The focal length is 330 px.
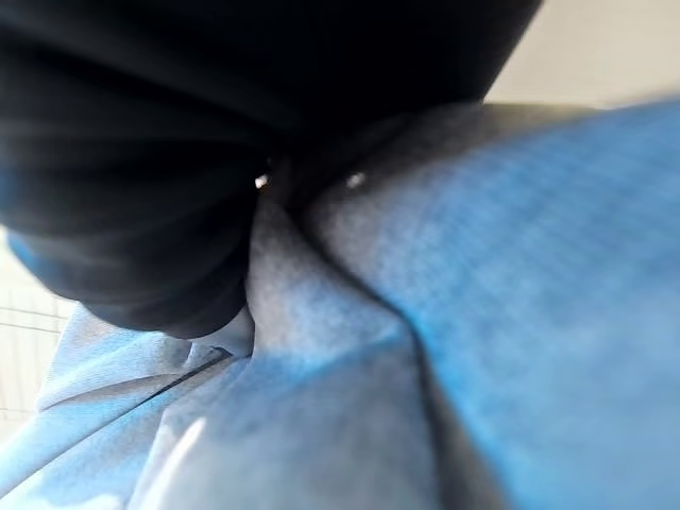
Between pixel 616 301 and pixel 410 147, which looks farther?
pixel 410 147

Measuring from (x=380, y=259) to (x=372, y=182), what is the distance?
0.016 metres

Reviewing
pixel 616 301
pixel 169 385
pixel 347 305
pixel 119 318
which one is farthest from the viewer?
pixel 169 385

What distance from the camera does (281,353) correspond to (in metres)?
0.065

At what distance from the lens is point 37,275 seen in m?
0.070

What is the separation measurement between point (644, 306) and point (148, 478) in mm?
106

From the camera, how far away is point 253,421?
5.6 centimetres

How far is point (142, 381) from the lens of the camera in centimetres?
10.8

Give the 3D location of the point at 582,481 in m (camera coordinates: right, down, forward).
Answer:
(0.029, 0.023, 0.037)

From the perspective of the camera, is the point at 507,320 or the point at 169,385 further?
the point at 169,385

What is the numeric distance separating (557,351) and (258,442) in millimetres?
44

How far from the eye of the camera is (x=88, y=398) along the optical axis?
0.108 meters

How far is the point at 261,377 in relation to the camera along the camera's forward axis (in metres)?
0.063

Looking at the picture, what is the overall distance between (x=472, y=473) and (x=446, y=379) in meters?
0.012

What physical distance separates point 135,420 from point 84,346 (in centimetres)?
3.2

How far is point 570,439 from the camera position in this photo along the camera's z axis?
3.8cm

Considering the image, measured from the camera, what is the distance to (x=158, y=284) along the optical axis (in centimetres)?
7.1

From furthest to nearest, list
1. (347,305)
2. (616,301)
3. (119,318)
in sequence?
(119,318), (347,305), (616,301)

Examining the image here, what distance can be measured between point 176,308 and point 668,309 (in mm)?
83

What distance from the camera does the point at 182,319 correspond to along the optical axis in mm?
81

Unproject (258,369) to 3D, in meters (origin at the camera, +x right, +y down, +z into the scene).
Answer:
(-0.013, 0.019, 0.065)

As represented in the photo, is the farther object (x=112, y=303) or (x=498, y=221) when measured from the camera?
(x=112, y=303)

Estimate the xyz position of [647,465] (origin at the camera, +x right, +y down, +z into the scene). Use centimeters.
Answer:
(3.3, 2.0, 3.3)
